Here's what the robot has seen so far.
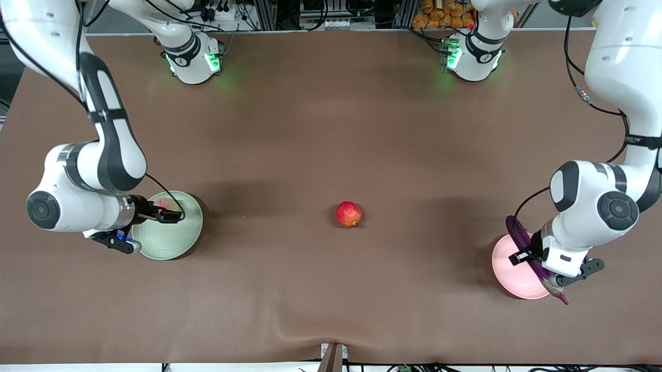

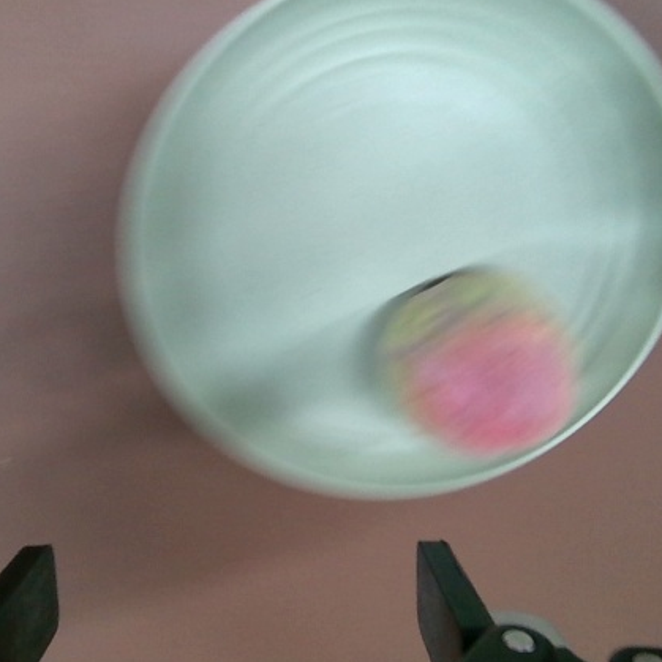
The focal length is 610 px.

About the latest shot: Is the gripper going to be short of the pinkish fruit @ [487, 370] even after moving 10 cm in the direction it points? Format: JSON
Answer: {"answer": false}
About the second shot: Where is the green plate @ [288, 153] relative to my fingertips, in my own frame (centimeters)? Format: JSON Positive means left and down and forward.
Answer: {"left_cm": -1.6, "down_cm": -12.1, "forward_cm": 9.6}
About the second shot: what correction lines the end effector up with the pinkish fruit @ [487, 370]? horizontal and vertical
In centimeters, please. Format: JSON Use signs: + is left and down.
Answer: {"left_cm": -9.1, "down_cm": -3.7}
